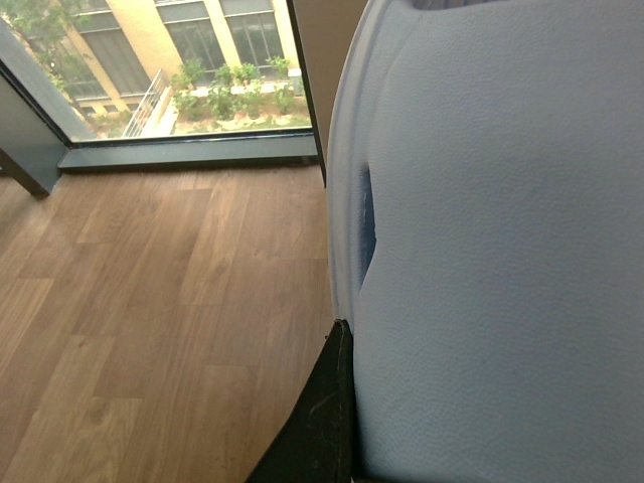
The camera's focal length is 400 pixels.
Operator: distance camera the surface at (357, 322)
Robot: 7.8 cm
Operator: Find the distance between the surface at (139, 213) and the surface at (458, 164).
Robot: 103.8 cm
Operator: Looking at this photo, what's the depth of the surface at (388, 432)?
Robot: 6.7 cm
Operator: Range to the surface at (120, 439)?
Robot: 65.4 cm
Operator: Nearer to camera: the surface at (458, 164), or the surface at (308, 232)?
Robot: the surface at (458, 164)
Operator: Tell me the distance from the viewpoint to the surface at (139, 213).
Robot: 98.9 cm
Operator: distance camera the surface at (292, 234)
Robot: 86.4 cm
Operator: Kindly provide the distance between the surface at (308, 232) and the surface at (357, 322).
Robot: 78.5 cm
